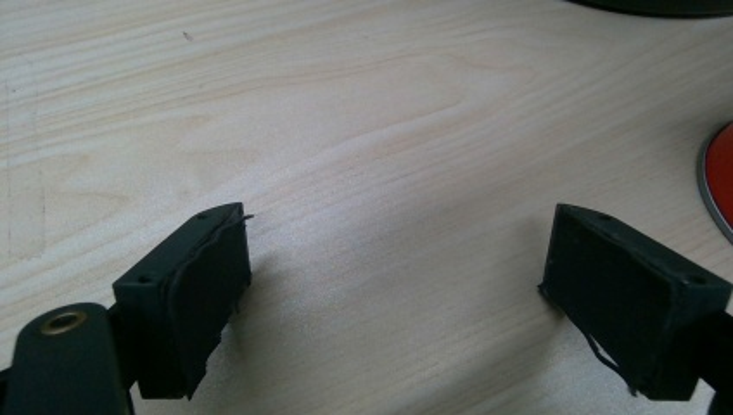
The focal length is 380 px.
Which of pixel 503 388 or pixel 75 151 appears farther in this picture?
pixel 75 151

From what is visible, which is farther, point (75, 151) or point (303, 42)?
point (303, 42)

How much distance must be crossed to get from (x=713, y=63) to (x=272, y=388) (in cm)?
19.0

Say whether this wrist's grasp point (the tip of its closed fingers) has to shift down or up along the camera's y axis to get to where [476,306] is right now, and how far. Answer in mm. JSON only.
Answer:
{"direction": "down", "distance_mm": 19}

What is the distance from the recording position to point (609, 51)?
145 mm

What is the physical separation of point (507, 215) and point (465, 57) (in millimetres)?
68

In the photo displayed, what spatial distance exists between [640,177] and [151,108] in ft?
0.544

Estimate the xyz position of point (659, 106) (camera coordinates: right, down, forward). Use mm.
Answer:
(104, -36, 132)

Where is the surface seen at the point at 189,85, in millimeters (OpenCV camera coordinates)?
(-65, -45, 137)

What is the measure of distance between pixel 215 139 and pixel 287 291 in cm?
6.0

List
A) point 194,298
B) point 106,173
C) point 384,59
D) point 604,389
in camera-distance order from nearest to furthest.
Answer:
point 194,298 → point 604,389 → point 106,173 → point 384,59

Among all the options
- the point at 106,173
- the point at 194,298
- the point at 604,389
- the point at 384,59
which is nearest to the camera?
the point at 194,298

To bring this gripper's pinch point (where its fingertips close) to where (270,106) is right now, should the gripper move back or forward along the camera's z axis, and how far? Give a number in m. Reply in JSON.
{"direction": "forward", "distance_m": 0.019}

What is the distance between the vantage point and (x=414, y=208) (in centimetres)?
11.3

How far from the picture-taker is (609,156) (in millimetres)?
122

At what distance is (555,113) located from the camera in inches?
5.13

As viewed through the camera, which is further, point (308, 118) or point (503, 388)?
point (308, 118)

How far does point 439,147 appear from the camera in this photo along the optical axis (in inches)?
4.86

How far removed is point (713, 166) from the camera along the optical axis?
115 mm

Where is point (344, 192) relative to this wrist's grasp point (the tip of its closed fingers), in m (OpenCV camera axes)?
(-0.016, -0.012, 0.002)

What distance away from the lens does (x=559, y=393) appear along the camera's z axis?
89mm

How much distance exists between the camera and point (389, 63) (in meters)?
0.142

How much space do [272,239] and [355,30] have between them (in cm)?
9.4

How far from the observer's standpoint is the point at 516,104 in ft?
0.434

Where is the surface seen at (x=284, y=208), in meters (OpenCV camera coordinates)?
(-0.025, 0.000, 0.113)

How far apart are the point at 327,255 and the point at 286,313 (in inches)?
0.76

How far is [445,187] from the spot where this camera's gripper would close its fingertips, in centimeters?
2.0
